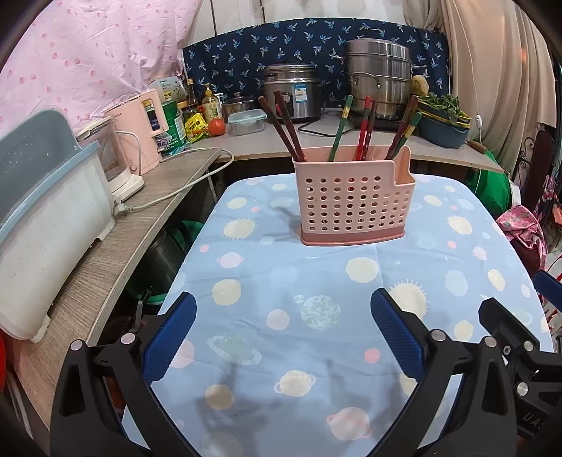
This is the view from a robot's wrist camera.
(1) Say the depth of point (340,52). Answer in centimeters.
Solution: From where the picture was taken, point (340,52) is about 78.0 centimeters away.
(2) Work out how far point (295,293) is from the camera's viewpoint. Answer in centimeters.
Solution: The distance from the camera to point (295,293) is 28.9 centimeters.
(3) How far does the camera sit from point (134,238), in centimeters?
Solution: Measured from the camera, point (134,238) is 31.8 centimeters away.
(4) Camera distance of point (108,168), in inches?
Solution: The range from the camera to point (108,168) is 19.6 inches.
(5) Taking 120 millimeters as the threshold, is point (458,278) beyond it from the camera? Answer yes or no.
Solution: Yes.
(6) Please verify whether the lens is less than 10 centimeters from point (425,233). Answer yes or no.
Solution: No.
